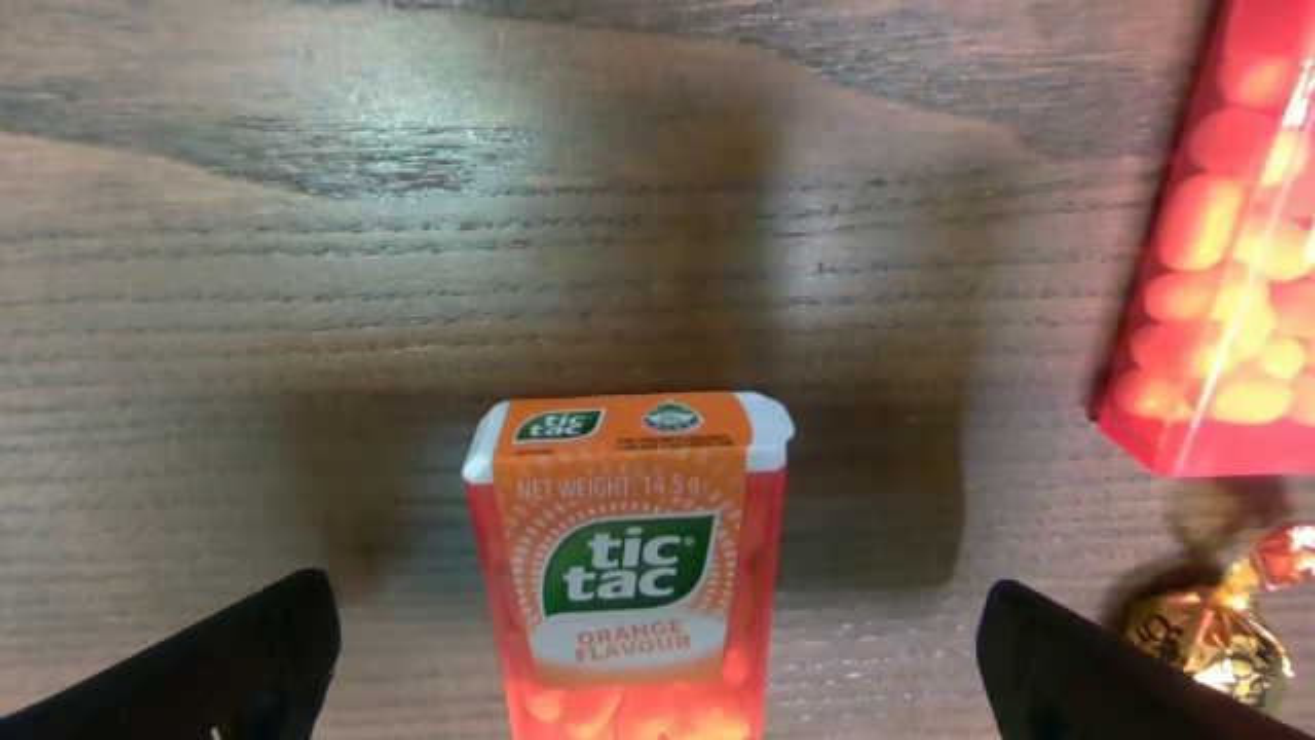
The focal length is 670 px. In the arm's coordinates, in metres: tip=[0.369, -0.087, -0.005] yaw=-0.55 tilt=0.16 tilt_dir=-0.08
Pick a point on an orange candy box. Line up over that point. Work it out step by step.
Orange candy box: at (1207, 408)
Where the gripper would land: (644, 618)
Gap right in the image ≈ 0.071 m
Gap up in the image ≈ 0.033 m
Image right, in the arm's axes = (cos(yaw), sin(yaw)) = (cos(-0.55), sin(-0.55)) = (0.853, -0.523)
Image up, in the arm's axes = (-sin(yaw), cos(yaw)) = (0.523, 0.853)
Move = gap right * image right + gap up * image up = 0.071 * (0.853, -0.523) + 0.033 * (0.523, 0.853) = (0.078, -0.009) m
New position = tip + move = (0.369, -0.087) + (0.078, -0.009) = (0.447, -0.096) m
Length of the move = sqrt(0.078^2 + (-0.009)^2) = 0.079 m
Already lined up (within 0.02 m)? 0.079 >= 0.02, so no
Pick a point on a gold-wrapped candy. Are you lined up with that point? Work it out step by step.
Gold-wrapped candy: at (1198, 627)
Where the gripper would land: (644, 618)
Gap right in the image ≈ 0.088 m
Gap up in the image ≈ -0.009 m
Image right, in the arm's axes = (cos(yaw), sin(yaw)) = (cos(-0.55), sin(-0.55)) = (0.853, -0.523)
Image up, in the arm's axes = (-sin(yaw), cos(yaw)) = (0.523, 0.853)
Move = gap right * image right + gap up * image up = 0.088 * (0.853, -0.523) + (-0.009) * (0.523, 0.853) = (0.070, -0.054) m
New position = tip + move = (0.369, -0.087) + (0.070, -0.054) = (0.439, -0.141) m
Length of the move = sqrt(0.070^2 + (-0.054)^2) = 0.088 m
Lined up (within 0.02 m)? 0.088 >= 0.02, so no
